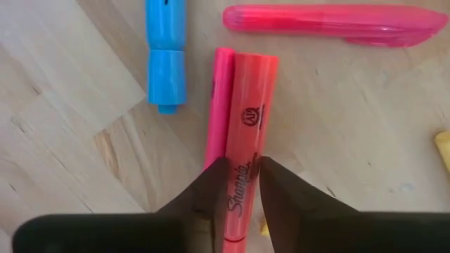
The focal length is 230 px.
In its own camera frame, must the tool tip rise or drop to point straight at the pink marker at (223, 59)? Reply in plain English.
=> Up, toward the pink marker at (223, 59).
Where does the pink marker at (223, 59) sit, left or right, with respect to the gripper? Reply in plain English.
=> Looks like left.
how much to move the arm left or right and up or down so it lines up with the blue marker at (166, 10)
[cm] Reply in plain English.
=> Move 3.2 cm to the left and 6.7 cm up.
